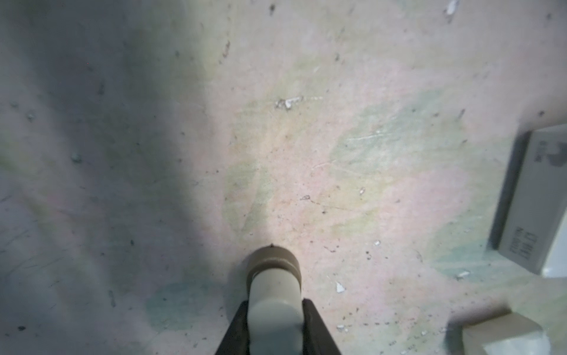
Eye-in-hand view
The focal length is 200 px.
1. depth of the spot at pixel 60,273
Depth: 11.0 cm.
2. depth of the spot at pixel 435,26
Depth: 6.5 cm.
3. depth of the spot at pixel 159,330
Depth: 12.6 cm.
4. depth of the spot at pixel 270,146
Depth: 8.1 cm.
